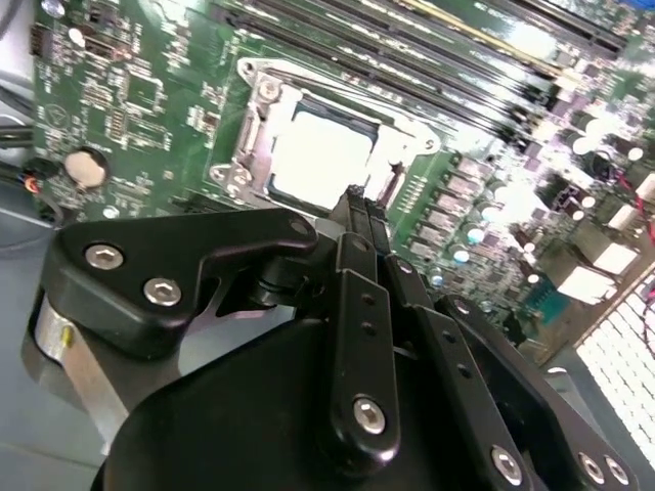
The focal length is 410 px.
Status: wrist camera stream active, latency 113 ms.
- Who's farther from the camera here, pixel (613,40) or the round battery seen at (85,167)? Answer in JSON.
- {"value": "round battery seen at (85,167)"}
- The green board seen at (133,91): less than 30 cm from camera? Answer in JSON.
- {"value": true}
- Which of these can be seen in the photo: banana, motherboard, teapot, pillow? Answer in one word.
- Motherboard
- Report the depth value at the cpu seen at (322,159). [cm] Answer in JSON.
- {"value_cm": 19.9}
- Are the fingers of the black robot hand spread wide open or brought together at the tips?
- brought together at the tips
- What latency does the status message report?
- The reported latency is 113 ms.
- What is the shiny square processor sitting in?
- The processor is in a metal-framed socket on the green circuit board.
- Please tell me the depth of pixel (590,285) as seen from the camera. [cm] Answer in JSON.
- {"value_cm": 20.5}
